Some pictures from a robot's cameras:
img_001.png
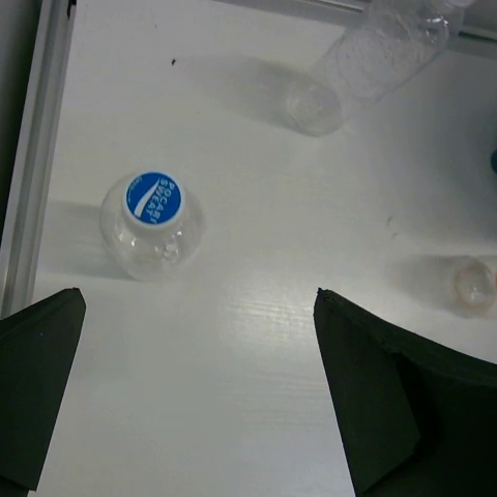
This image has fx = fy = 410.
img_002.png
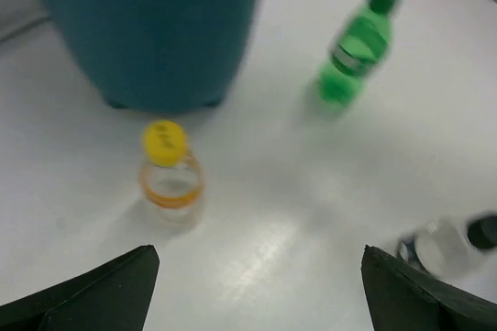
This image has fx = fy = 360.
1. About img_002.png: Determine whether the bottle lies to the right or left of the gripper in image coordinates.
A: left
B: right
B: right
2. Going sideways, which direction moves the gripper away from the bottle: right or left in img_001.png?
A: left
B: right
A: left
